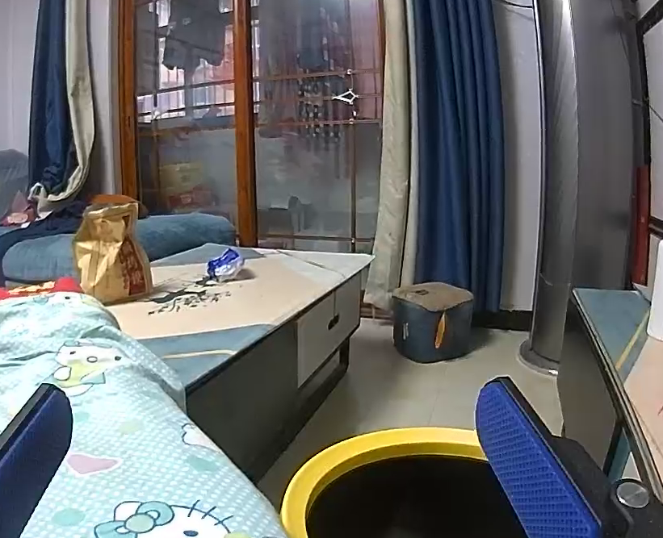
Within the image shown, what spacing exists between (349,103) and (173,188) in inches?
47.05

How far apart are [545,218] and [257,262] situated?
1058 millimetres

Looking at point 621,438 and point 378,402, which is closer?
point 621,438

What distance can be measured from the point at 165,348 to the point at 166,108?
2.306 meters

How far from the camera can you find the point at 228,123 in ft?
8.804

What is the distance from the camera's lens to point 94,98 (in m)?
2.677

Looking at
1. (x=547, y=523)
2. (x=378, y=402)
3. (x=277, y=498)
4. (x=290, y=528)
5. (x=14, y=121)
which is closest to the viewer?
(x=547, y=523)

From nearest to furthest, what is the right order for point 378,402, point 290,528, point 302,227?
point 290,528 → point 378,402 → point 302,227

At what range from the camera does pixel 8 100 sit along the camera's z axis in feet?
9.693

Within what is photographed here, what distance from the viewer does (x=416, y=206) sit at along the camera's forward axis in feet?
6.842

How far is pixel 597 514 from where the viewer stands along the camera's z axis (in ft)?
0.240

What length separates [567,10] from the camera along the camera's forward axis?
57.59 inches

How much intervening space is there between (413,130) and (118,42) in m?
1.921

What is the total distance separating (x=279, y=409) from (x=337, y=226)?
5.065 feet

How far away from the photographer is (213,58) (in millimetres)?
2621

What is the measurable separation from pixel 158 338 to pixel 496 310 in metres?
1.588

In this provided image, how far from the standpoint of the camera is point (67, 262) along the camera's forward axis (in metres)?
1.771

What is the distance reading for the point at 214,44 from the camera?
259.9 centimetres

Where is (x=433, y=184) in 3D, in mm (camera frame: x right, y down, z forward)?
(435, -354, 2063)

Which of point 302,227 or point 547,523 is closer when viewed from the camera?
point 547,523

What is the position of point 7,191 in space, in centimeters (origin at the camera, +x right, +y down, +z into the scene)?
(-206.2, -49.6, 268.5)

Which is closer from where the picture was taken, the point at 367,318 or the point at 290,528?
the point at 290,528

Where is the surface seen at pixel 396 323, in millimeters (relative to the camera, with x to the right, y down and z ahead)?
(263, 218, 1976)
